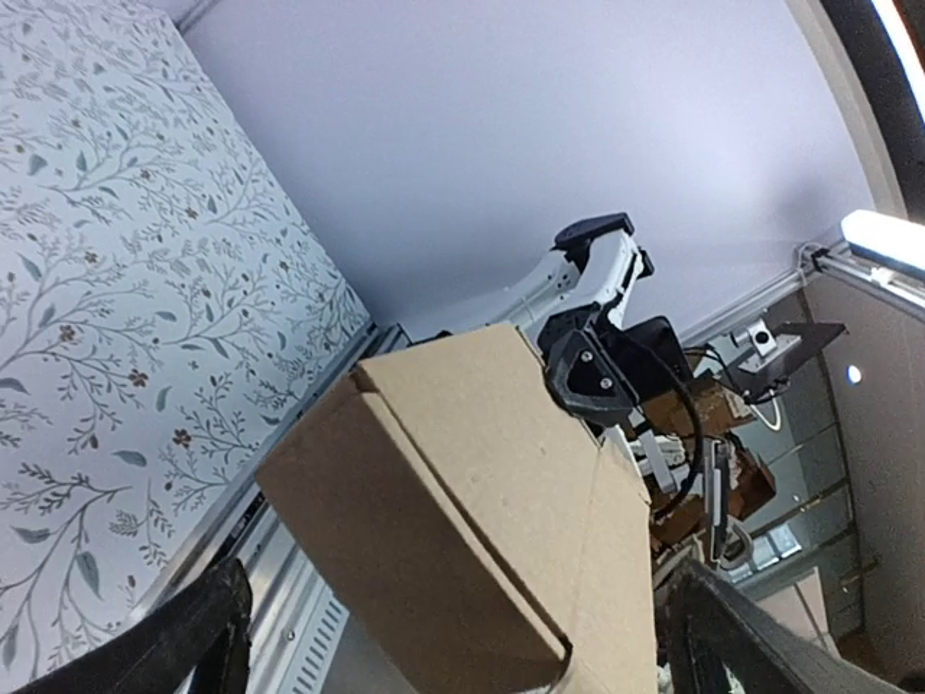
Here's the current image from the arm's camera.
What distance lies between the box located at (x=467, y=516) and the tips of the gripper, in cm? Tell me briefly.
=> Measured from the fingertips, the box located at (x=467, y=516) is 2.3 centimetres away.
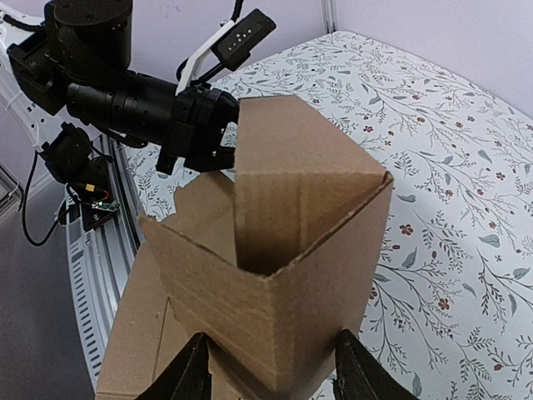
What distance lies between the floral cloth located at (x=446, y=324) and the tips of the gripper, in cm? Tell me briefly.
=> Measured from the fingertips, the floral cloth located at (x=446, y=324) is 25.8 centimetres away.
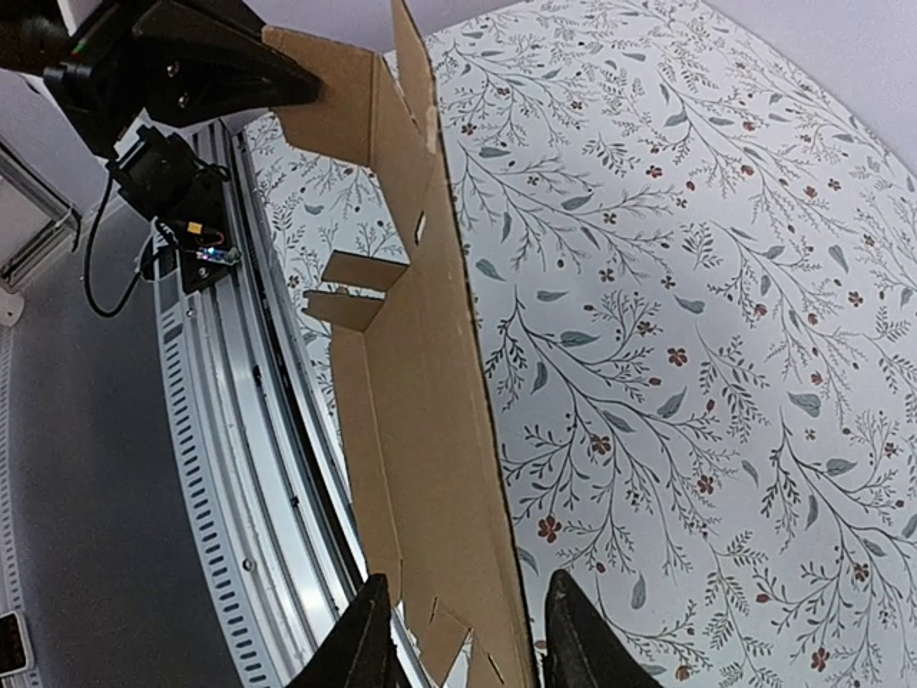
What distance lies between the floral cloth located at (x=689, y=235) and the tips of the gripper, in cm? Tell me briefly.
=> Measured from the fingertips, the floral cloth located at (x=689, y=235) is 40.8 centimetres away.
